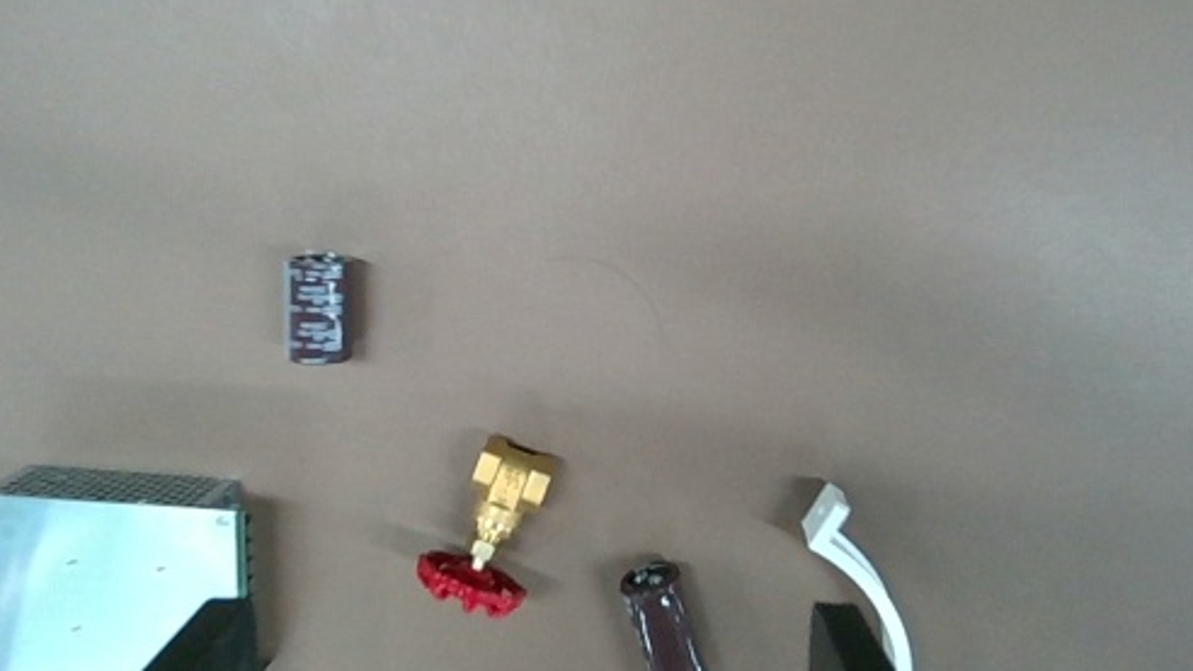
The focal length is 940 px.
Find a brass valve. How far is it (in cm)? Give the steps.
Pixel: (512, 475)
Edges: (474, 568), (524, 447)
Size in pixels = sqrt((524 - 474)^2 + (568 - 447)^2) = 131 px
Physical size: about 5.9 cm
Distance = focal length * physical size / size in pixels = 940 * 5.9 / 131 = 42.3 cm
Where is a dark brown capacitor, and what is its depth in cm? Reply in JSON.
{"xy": [651, 589], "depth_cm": 43.3}
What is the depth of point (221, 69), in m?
0.422
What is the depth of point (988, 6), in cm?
40.3
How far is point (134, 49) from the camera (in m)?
0.422
